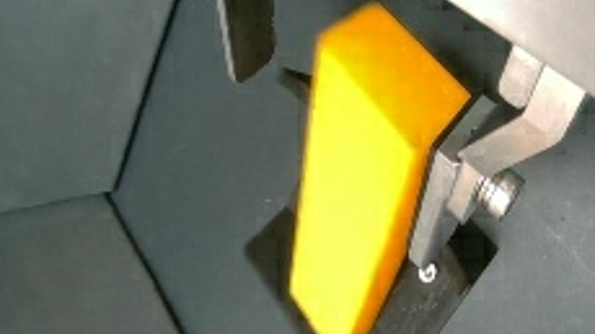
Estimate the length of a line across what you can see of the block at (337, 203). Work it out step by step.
Physical size ≈ 15.0 cm
Edges: (297, 303), (408, 33)
Apparent size = √((408 − 297)² + (303 − 33)²) = 292 px
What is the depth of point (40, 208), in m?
0.423
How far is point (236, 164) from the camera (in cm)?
32.6
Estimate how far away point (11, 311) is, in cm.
38.1
